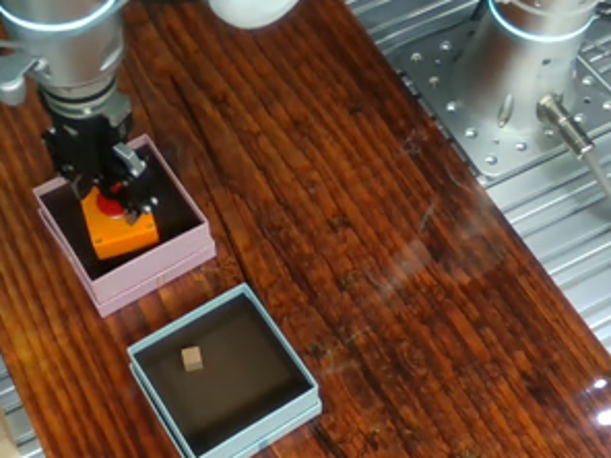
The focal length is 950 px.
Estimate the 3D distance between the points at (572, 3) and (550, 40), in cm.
5.9
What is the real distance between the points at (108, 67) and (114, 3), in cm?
5.9
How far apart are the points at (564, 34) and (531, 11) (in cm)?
5.7
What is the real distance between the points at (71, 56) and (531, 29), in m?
0.541
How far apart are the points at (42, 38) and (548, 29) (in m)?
0.578
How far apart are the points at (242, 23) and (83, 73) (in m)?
0.162
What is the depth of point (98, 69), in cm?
81.4
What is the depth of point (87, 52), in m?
0.793
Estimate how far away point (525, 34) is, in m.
1.082
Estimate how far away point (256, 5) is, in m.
0.717
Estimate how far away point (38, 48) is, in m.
0.781
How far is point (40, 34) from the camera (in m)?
0.765
